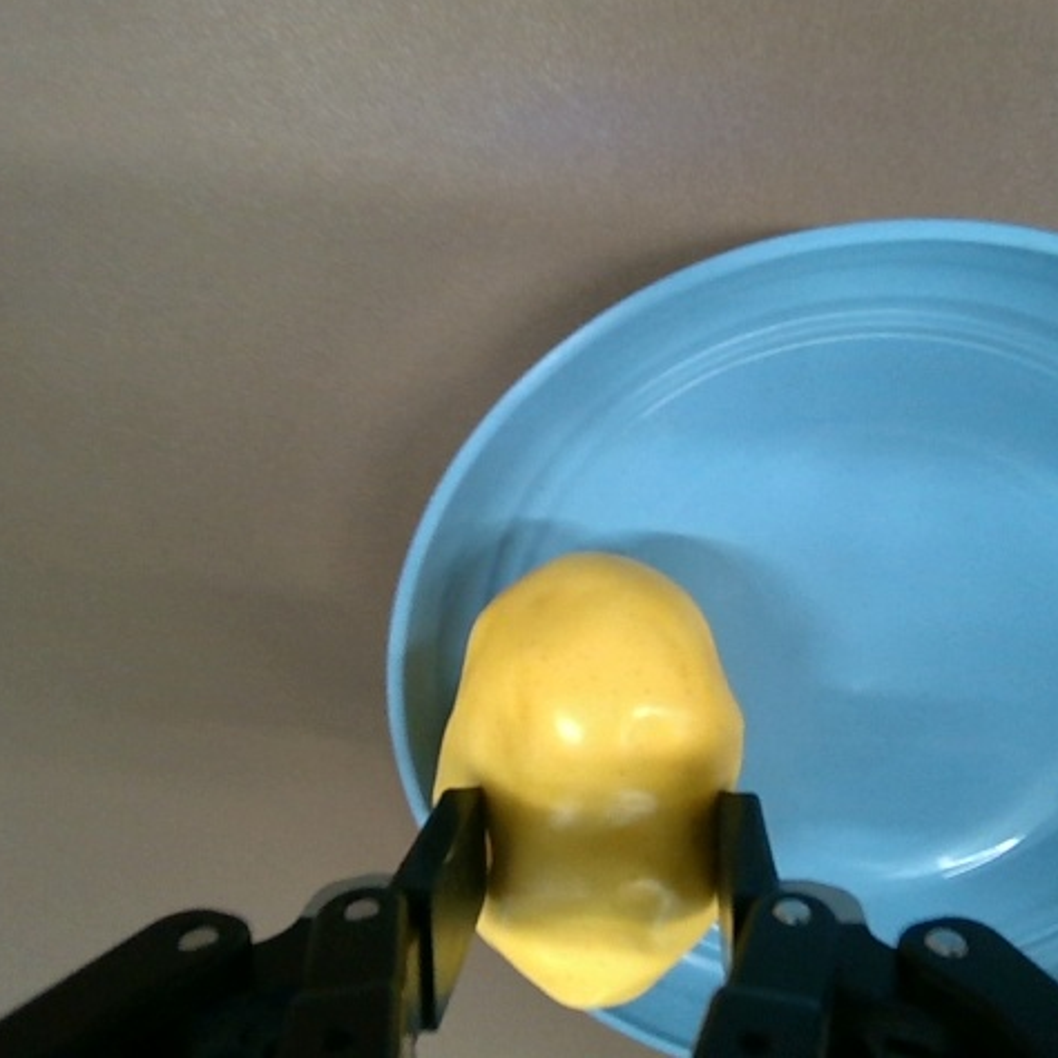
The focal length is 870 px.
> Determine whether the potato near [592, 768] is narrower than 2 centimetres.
Nope.
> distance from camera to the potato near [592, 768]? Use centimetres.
I'd estimate 14.3 centimetres.
